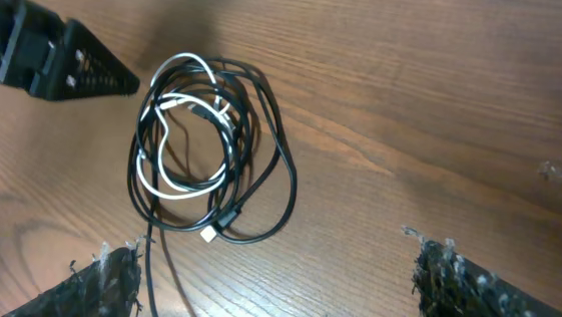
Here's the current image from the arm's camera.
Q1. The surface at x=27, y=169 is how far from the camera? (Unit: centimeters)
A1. 40.8 centimeters

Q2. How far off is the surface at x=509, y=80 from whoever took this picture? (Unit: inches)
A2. 11.2 inches

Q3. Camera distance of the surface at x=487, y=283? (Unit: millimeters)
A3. 65 millimeters

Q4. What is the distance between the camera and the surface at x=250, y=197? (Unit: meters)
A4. 0.315 meters

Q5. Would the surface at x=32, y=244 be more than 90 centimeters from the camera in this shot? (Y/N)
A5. N

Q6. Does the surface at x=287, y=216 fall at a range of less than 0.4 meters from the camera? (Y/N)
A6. Y

